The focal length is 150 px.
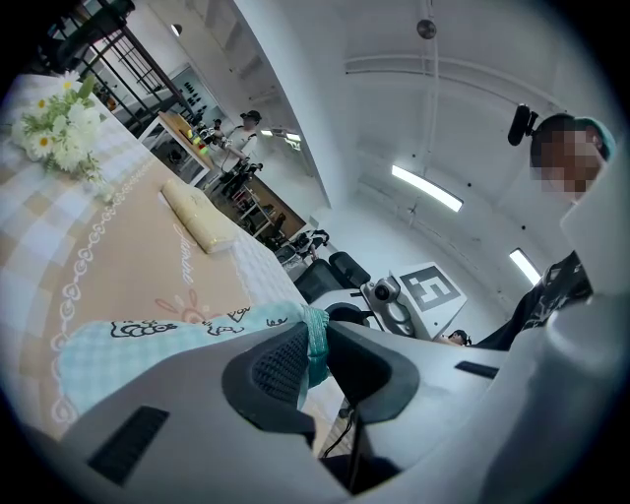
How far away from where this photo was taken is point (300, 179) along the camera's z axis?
467.5 cm

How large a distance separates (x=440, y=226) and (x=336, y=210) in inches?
103.23

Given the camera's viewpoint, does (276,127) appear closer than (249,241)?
No

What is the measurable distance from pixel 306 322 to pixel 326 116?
11.109 ft

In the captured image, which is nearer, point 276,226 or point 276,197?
point 276,226

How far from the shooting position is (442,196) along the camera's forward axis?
179.2 cm

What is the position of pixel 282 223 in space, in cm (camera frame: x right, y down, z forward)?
(-82.8, -71.9, 384.3)

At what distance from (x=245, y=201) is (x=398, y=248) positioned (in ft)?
15.81

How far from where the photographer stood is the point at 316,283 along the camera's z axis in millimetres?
1169

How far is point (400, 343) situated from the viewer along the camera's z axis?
0.07 meters

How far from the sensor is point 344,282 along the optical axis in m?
1.14

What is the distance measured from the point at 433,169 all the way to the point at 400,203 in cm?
119.0

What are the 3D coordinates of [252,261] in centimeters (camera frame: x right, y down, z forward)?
(-23.3, 3.9, 54.6)

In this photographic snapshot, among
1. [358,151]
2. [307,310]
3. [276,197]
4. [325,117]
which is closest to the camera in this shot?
[307,310]

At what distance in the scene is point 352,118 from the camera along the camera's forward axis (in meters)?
2.48

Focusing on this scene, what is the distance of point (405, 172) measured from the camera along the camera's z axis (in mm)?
2116

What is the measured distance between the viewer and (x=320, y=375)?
98 millimetres
